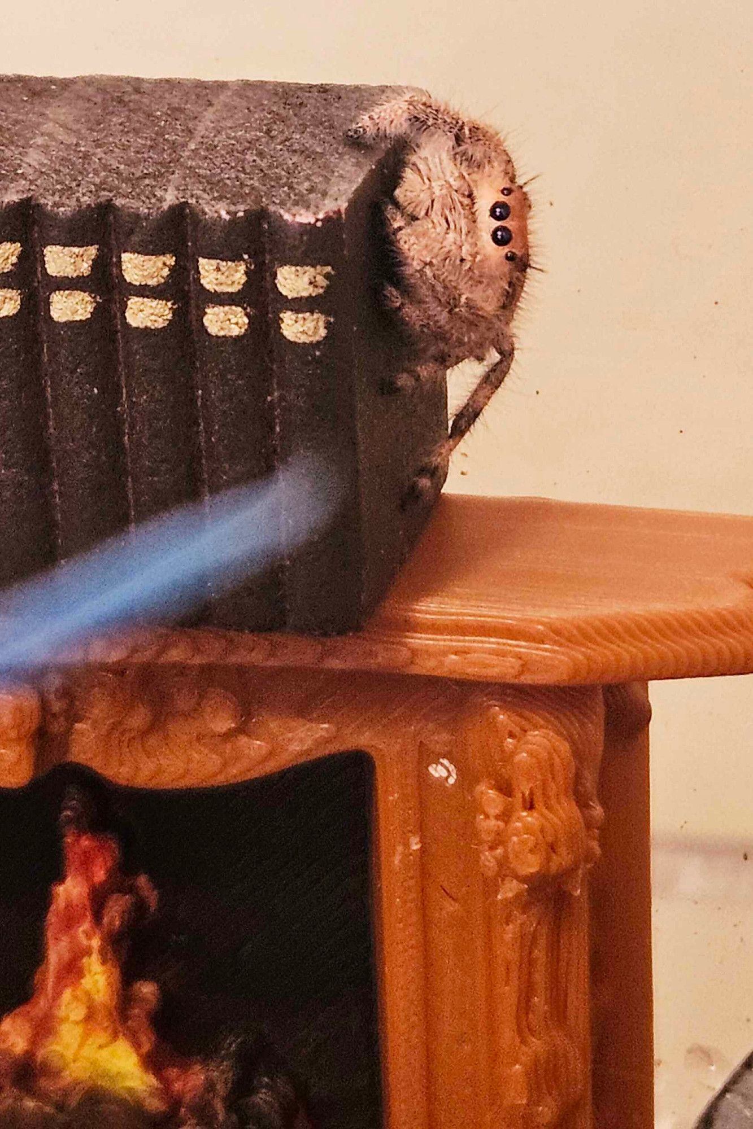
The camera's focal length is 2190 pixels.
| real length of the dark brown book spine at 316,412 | 1.2 centimetres. |
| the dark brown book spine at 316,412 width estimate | 0.2 centimetres. |
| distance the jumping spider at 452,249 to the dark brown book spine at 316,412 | 0.7 centimetres. |
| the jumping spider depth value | 6.6 centimetres. |
